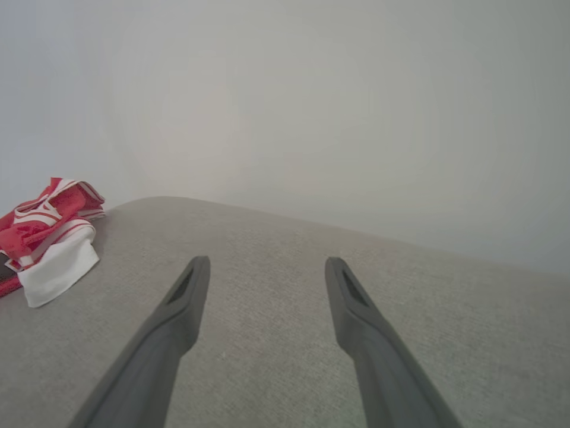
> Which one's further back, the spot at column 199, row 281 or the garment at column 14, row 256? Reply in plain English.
Probably the garment at column 14, row 256.
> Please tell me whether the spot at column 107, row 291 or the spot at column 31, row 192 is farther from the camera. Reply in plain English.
It would be the spot at column 31, row 192.
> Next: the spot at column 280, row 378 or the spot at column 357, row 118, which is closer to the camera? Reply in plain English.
Looks like the spot at column 280, row 378.
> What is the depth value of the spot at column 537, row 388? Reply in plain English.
It's 15.7 centimetres away.
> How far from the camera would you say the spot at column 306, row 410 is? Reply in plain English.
The spot at column 306, row 410 sits about 15.8 centimetres away.
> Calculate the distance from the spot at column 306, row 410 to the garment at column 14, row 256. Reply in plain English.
~30.6 centimetres
